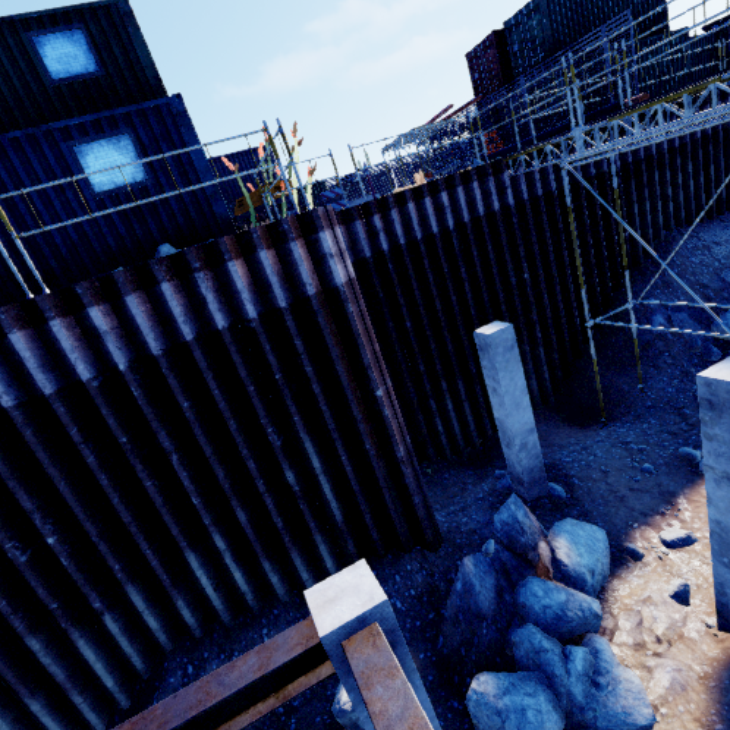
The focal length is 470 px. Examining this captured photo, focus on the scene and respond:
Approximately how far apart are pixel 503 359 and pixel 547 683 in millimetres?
5752

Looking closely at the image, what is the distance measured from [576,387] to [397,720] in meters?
13.7

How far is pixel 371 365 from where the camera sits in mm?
8344

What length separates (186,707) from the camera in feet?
11.7

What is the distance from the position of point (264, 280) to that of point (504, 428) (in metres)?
6.08

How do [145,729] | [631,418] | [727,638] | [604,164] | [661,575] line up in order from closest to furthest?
[145,729] → [727,638] → [661,575] → [631,418] → [604,164]

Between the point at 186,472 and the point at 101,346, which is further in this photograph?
the point at 186,472

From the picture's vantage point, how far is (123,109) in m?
8.76

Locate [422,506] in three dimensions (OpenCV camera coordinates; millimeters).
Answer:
(1197, 2885, 9273)

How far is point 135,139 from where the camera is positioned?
889cm

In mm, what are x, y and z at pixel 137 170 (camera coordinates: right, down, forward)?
(-4058, -3455, 8976)

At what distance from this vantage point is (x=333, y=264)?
25.7 feet

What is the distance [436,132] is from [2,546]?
78.0ft

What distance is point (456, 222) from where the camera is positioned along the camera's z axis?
12921mm

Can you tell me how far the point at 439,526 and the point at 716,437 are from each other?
6419 millimetres

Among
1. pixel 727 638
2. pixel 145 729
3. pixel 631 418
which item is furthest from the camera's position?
pixel 631 418

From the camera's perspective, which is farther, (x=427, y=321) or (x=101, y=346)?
(x=427, y=321)

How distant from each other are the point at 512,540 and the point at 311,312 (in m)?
5.34

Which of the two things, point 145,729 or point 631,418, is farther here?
point 631,418

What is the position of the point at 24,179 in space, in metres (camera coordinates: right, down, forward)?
(-5.68, -3.07, 8.48)

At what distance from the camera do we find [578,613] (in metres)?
6.74

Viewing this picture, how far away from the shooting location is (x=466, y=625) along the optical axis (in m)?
7.39

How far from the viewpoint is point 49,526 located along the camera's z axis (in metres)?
7.14
